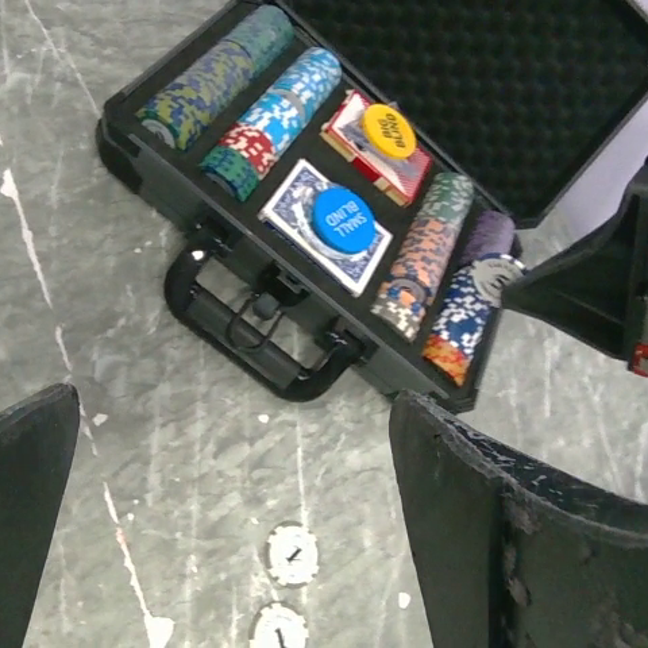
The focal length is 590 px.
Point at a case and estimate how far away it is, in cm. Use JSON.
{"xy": [516, 80], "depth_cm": 52.3}
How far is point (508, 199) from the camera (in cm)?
54.3
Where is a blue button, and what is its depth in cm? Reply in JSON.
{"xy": [342, 216], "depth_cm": 40.2}
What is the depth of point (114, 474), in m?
0.345
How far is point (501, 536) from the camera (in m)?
0.082
